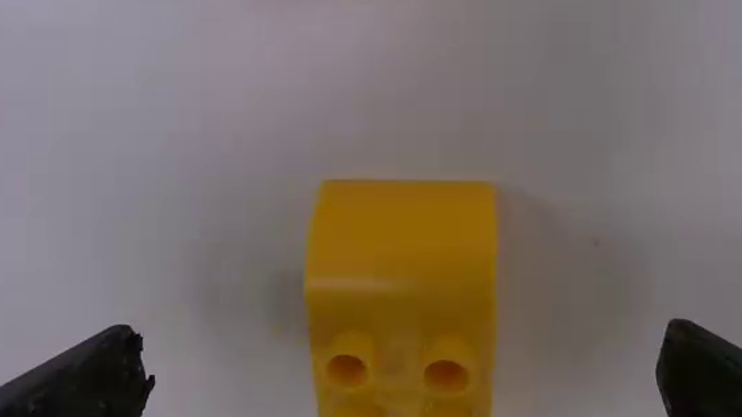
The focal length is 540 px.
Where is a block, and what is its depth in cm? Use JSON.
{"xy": [402, 261], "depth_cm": 8.4}
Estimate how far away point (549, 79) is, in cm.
8.9
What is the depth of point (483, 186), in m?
0.095
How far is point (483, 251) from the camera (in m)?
0.083
